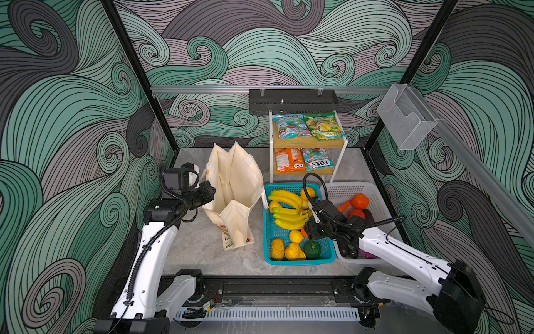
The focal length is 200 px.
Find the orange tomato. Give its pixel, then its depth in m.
(359, 201), 0.933 m
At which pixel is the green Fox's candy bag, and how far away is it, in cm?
(315, 157), 93.0 cm
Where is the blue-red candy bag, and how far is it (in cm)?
(288, 126), 79.2 cm
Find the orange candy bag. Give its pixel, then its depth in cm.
(287, 159), 93.4 cm
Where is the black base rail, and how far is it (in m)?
(221, 289), 0.750 m
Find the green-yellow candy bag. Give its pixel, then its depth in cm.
(323, 127), 79.3 cm
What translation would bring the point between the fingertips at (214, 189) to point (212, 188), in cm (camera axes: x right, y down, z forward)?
-0.3, -0.6, -1.9
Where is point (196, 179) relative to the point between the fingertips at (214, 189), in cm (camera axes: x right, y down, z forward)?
-2.3, -4.7, -13.2
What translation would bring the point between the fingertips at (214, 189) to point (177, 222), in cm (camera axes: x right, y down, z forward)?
-1.8, 3.9, -28.4
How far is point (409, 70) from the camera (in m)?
0.895
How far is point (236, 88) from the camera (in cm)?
97.3
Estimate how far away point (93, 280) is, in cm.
67.6
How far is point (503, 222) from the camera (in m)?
0.574
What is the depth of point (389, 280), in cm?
58.4
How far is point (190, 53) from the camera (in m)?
0.858
